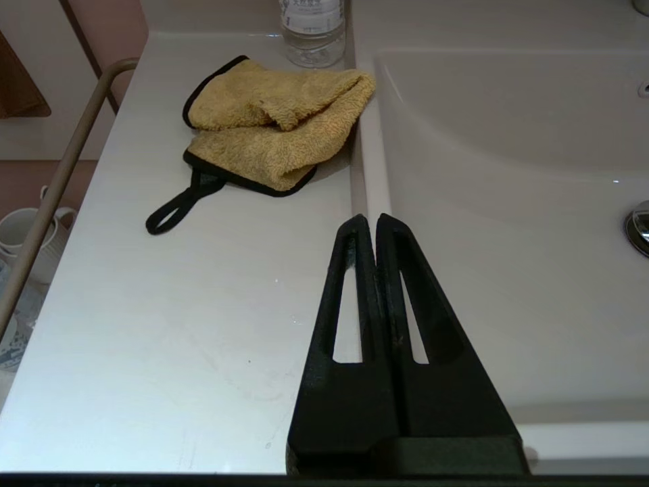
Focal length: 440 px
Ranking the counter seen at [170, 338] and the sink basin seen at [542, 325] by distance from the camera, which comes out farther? sink basin
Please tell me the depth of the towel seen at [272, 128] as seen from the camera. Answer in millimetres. 341
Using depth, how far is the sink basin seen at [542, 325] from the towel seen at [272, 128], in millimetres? 264
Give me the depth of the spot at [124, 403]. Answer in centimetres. 25.7
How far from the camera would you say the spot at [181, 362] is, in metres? 0.273
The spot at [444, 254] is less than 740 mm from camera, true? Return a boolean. True
